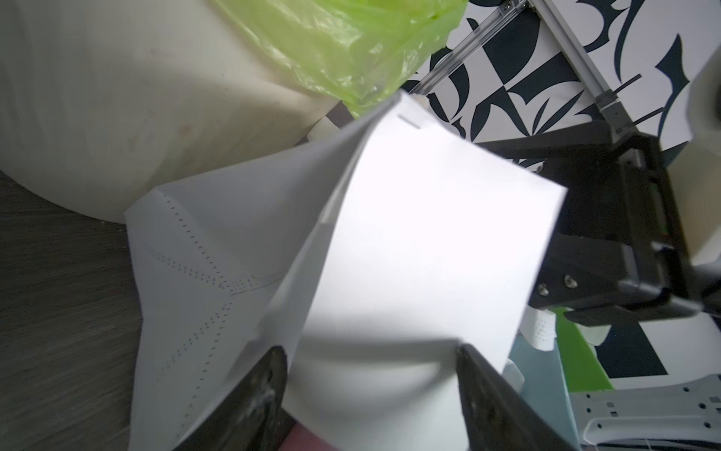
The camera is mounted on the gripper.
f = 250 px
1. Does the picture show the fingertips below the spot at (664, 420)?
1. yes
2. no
2
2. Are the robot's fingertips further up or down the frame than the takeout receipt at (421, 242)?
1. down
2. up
1
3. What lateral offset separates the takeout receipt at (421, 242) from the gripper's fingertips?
17 millimeters to the right
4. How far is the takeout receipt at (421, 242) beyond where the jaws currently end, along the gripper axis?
6 millimeters
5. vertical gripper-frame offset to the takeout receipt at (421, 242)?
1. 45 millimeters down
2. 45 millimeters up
2
